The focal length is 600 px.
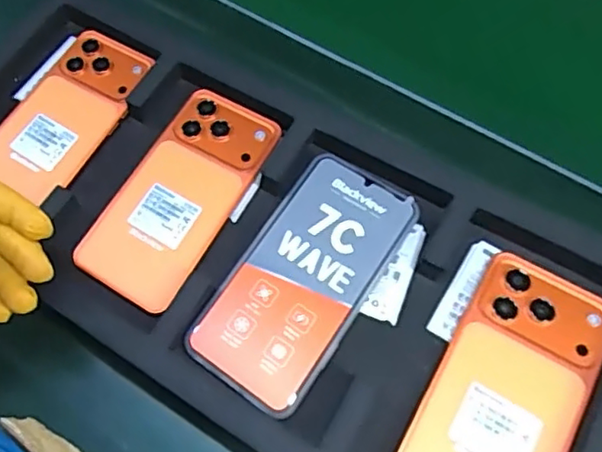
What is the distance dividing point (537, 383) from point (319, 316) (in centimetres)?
12.7

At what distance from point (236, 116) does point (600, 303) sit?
0.839 ft

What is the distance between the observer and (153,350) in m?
0.354

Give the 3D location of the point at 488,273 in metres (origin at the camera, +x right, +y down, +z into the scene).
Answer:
(0.114, 0.029, 0.407)

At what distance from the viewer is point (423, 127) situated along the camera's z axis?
0.484 metres

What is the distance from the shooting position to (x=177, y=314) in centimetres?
37.6

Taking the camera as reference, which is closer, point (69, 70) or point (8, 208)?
point (8, 208)

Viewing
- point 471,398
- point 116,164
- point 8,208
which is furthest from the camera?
point 116,164

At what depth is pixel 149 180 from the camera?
411 mm

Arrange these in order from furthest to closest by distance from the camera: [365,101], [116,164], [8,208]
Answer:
[365,101], [116,164], [8,208]

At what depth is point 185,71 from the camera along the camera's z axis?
436 millimetres

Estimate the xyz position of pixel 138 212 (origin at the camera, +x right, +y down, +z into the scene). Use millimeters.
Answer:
(-112, -9, 402)

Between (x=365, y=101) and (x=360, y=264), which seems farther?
(x=365, y=101)

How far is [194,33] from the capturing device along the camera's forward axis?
0.528 meters

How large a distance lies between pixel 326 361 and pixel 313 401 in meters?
0.024

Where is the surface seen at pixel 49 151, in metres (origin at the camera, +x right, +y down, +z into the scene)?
(-0.185, -0.054, 0.416)

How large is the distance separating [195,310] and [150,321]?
0.029 m

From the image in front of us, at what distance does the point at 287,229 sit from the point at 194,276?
2.71 inches

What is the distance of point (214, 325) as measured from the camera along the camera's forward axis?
0.377 m

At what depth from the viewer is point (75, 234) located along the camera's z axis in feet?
1.294

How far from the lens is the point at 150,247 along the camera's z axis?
0.394 meters

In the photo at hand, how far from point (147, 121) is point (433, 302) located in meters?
0.235

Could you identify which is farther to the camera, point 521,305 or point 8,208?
point 521,305
